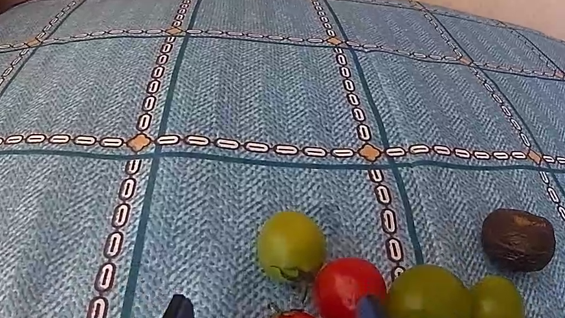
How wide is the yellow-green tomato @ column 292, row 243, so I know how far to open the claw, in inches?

~1.0 inches

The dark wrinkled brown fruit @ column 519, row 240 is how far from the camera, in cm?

~16.1 centimetres

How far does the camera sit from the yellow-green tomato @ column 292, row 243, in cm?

~15.3 centimetres

